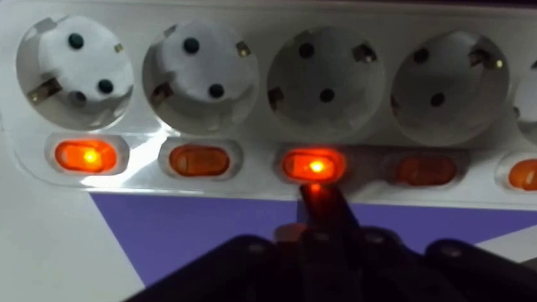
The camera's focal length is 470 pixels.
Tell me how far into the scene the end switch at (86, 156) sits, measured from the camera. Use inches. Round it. 7 inches.
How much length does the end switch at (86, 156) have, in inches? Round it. 1 inch.
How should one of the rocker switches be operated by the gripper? Press one side gently with the fingertip.
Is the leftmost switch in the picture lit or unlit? The leftmost switch is lit.
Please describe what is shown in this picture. A black gripper is positioned at a white power strip that has a row of round sockets and orange-red rocker switches, with a white and purple surface beneath it.
